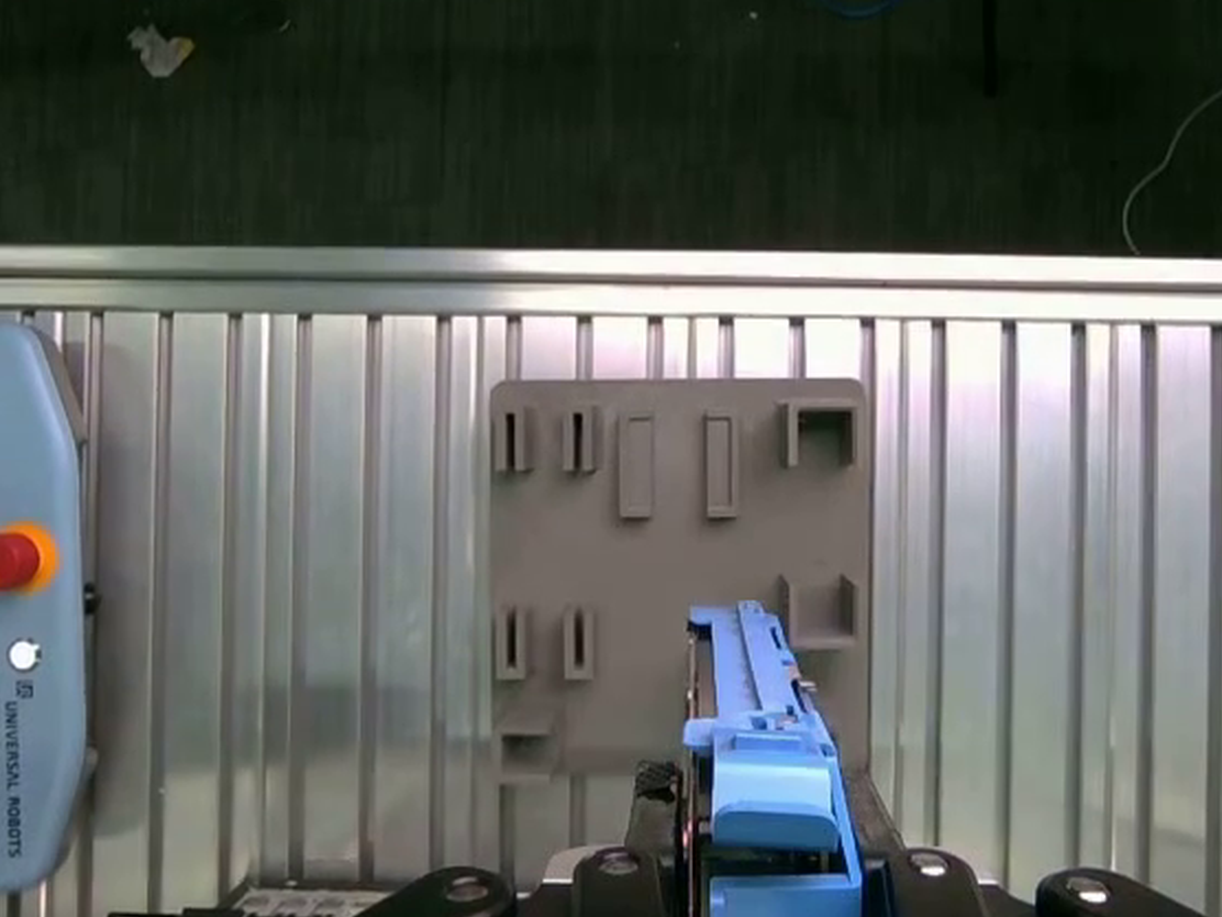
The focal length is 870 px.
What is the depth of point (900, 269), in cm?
48.9
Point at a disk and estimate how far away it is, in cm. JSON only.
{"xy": [757, 744], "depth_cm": 12.9}
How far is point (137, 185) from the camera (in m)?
1.309
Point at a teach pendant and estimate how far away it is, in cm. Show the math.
Position in the image: (31, 623)
Edges: (46, 335), (46, 878)
Span in the image = 878 − 335 = 543 px
Real span ≈ 28.2 cm
Distance = focal length × real span ÷ span in the image = 870 × 28.2 ÷ 543 = 45.2 cm
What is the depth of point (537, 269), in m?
0.488
